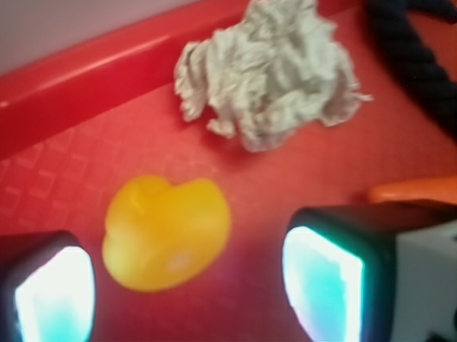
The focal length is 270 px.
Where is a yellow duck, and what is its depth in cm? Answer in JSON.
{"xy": [165, 234], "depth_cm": 6.0}
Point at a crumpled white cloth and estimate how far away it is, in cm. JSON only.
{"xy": [268, 69], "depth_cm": 7.2}
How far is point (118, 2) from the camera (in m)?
0.081
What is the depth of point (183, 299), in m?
0.078
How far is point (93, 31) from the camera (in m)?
0.084
